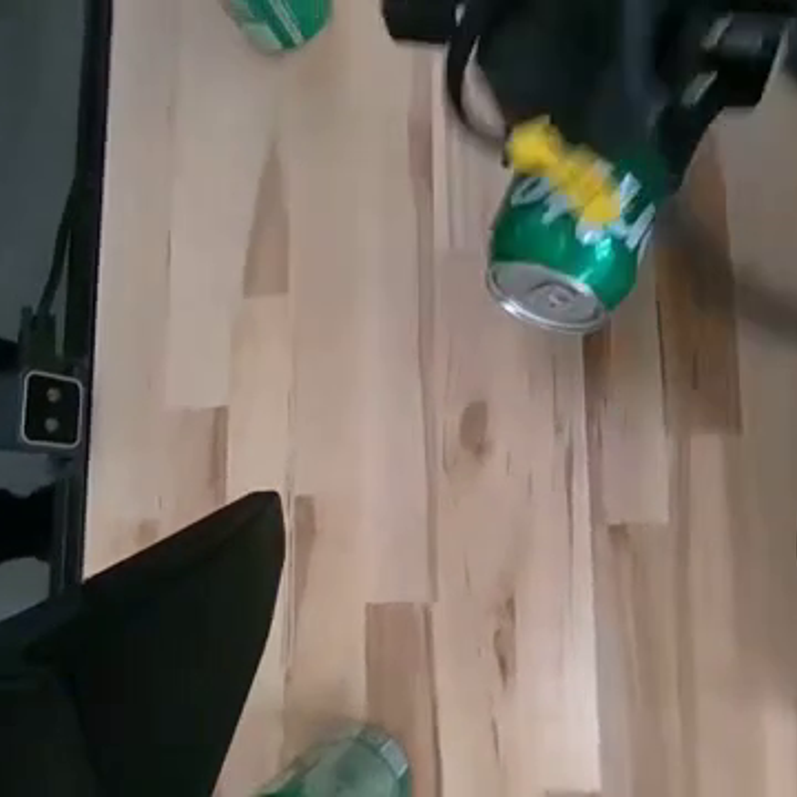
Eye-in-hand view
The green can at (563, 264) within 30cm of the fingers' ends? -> Yep
